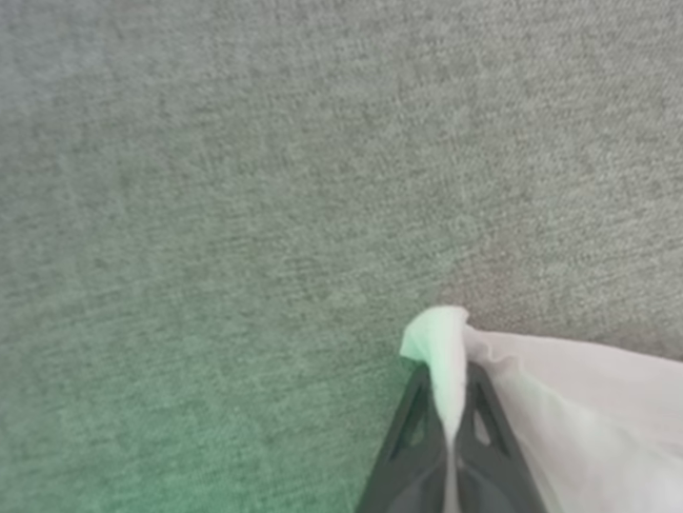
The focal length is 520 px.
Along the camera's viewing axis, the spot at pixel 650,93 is 9.9 centimeters out.
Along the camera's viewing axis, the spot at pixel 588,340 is 9.7 centimeters out.
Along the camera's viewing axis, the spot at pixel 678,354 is 9.5 centimeters out.
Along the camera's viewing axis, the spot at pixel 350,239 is 10.1 centimeters out.
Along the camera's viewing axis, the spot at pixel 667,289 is 9.6 centimeters out.
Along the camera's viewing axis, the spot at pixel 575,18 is 10.2 centimeters out.
